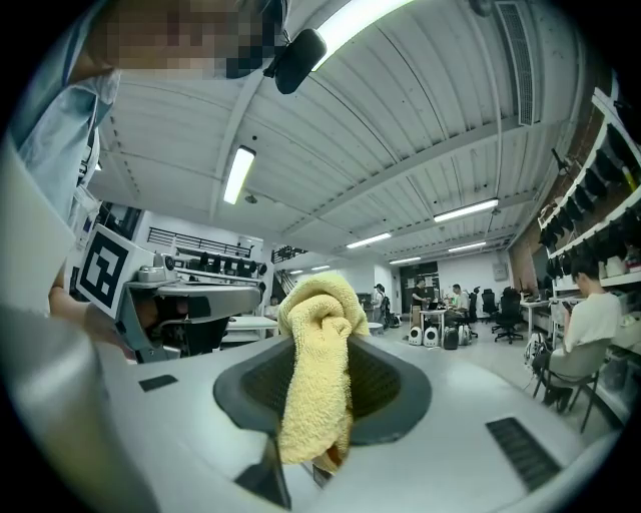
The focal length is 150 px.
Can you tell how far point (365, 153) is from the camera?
Estimated at 178.2 centimeters.
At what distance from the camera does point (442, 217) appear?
Around 242.1 centimeters.
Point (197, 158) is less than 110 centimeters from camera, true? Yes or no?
No.
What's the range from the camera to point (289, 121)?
The camera is 134.2 centimeters from point (289, 121).
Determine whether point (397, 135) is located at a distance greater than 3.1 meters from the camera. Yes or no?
No.
